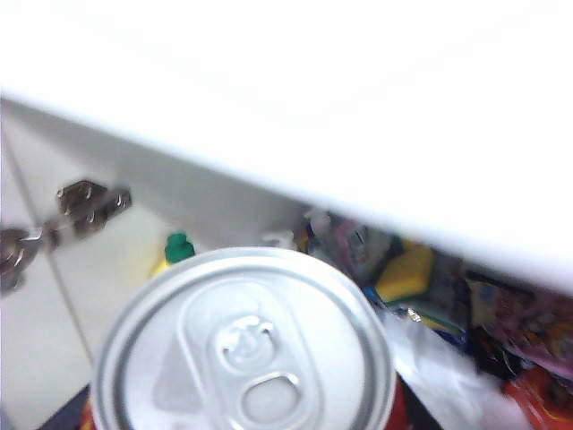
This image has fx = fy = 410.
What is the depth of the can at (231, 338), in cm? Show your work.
Physical size: about 5.8 cm
Edges: (106, 338), (385, 338)
Size in pixels = 385 - 106 = 279 px
Depth = focal length * physical size / size in pixels = 410 * 5.8 / 279 = 8.5 cm
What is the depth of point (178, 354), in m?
0.083
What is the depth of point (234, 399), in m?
0.081
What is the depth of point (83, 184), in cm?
34.2
